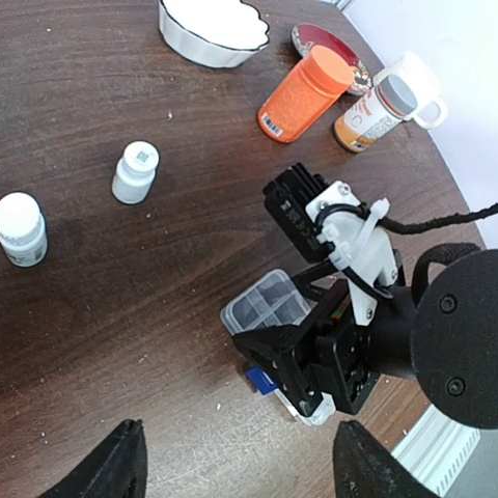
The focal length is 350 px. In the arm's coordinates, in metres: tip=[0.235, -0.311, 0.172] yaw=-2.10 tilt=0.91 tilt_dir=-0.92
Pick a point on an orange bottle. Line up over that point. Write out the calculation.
Orange bottle: at (322, 77)
Spot straight below the gripper: (142, 411)
Error right in the picture ≈ 0.106 m
Error up in the picture ≈ 0.275 m
Picture right, in the arm's axes = (cos(yaw), sin(yaw)) = (cos(-2.10), sin(-2.10)) = (-0.505, -0.863)
Picture up, in the arm's axes = (-sin(yaw), cos(yaw)) = (0.863, -0.505)
Move = error right · picture right + error up · picture up = 0.106 · (-0.505, -0.863) + 0.275 · (0.863, -0.505) = (0.184, -0.230) m
Goal = tip + move = (0.235, -0.311) + (0.184, -0.230) = (0.419, -0.541) m
Length of the move = √(0.184² + (-0.230)²) = 0.295 m
Lined up already (within 0.02 m)? 0.295 ≥ 0.02, so no
